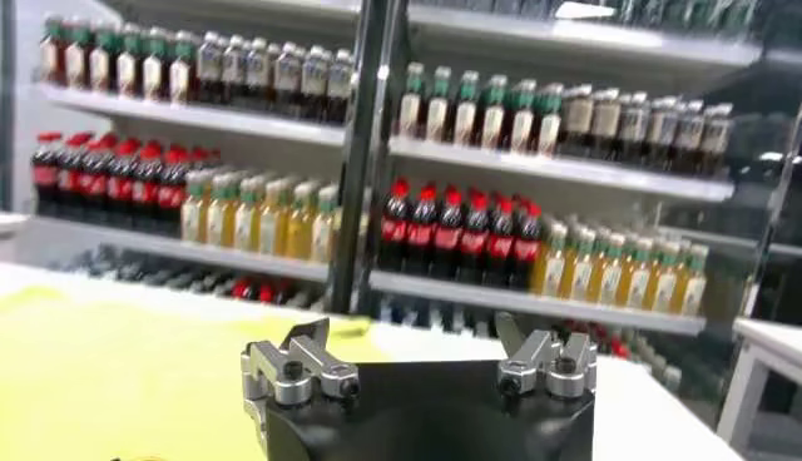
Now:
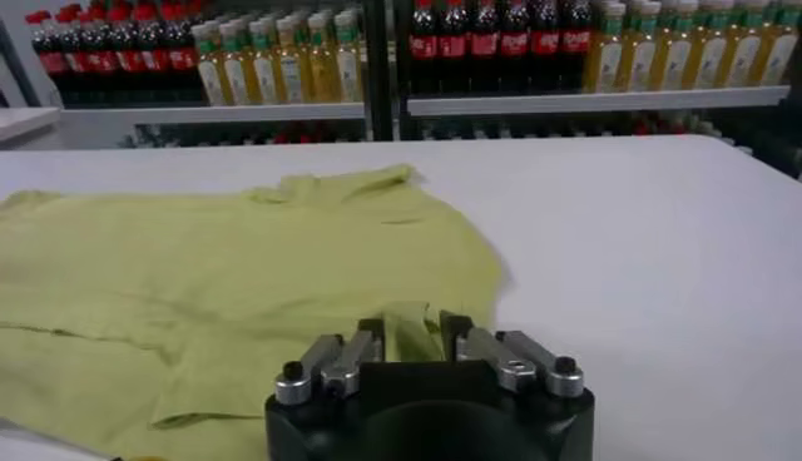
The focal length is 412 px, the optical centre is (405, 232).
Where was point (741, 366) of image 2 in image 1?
out of view
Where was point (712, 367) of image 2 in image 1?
out of view
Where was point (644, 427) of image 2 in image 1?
out of view
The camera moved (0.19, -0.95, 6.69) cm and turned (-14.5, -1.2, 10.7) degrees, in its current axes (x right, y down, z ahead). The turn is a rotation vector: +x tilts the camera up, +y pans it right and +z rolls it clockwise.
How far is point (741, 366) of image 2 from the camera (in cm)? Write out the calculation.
In image 1: out of view, so can't triangulate
Depth ≈ 22.5 cm
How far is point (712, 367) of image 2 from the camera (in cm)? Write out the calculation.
In image 1: out of view, so can't triangulate
Depth ≈ 22.5 cm
